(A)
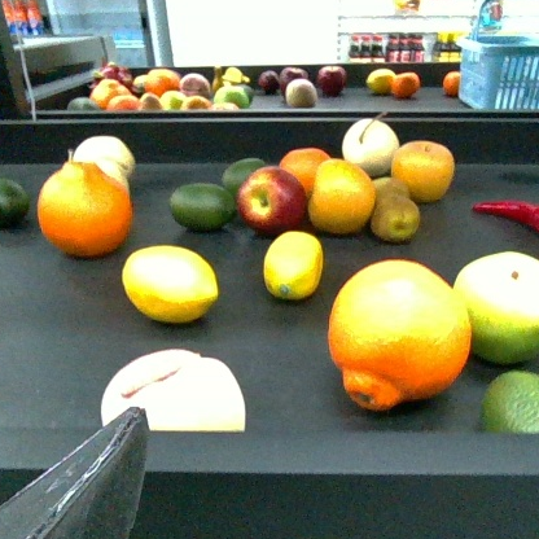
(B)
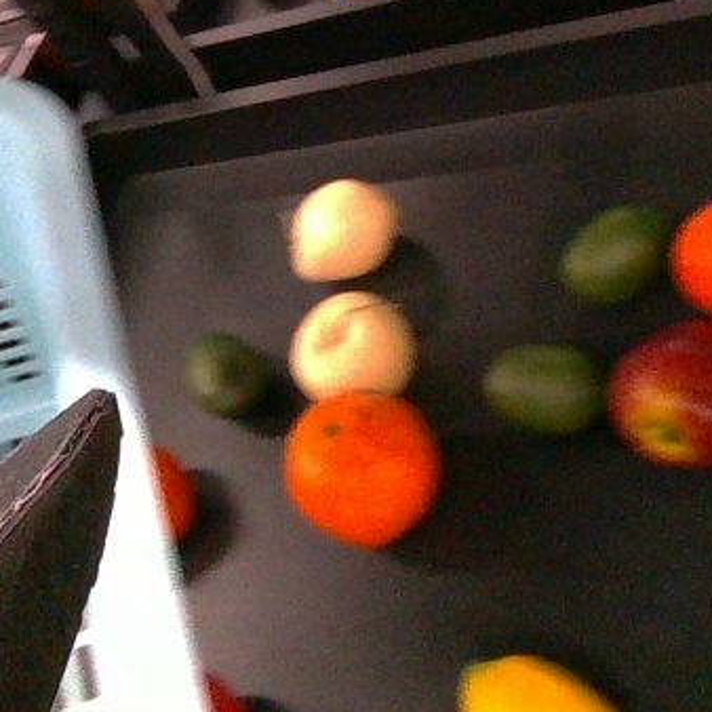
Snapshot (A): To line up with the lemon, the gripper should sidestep left.
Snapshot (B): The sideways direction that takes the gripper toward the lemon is right.
